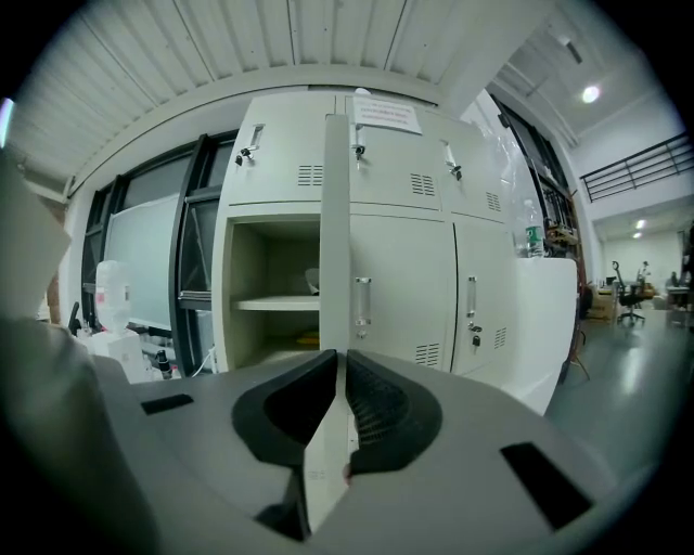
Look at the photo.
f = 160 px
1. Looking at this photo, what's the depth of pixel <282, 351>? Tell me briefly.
It's roughly 0.552 metres from the lens.
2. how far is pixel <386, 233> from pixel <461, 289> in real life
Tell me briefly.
Just about 0.252 metres.
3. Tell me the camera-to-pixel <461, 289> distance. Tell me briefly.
Close to 0.376 metres.
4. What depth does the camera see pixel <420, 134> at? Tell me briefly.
0.394 metres from the camera.
